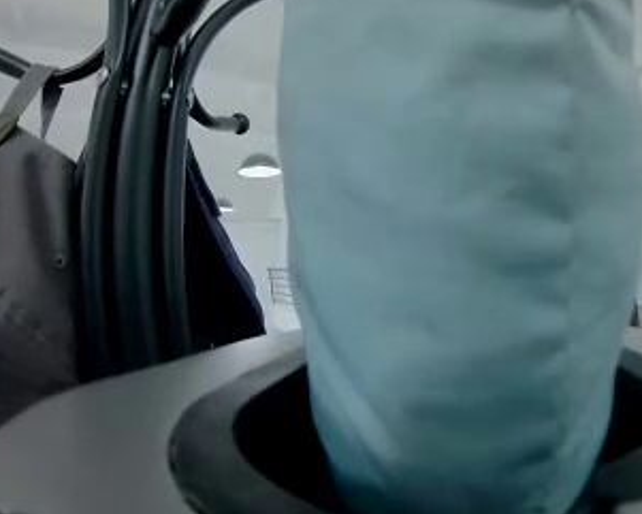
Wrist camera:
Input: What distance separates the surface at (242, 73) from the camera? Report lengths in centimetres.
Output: The surface at (242, 73) sits about 376.1 cm away.
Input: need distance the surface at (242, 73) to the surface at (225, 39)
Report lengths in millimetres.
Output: I get 578 mm.
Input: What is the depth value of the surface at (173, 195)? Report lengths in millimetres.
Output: About 194 mm.
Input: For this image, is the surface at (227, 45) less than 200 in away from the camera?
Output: Yep.
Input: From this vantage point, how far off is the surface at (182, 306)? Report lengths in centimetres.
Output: Roughly 19.9 cm.
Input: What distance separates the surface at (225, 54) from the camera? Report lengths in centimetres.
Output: The surface at (225, 54) sits about 344.3 cm away.
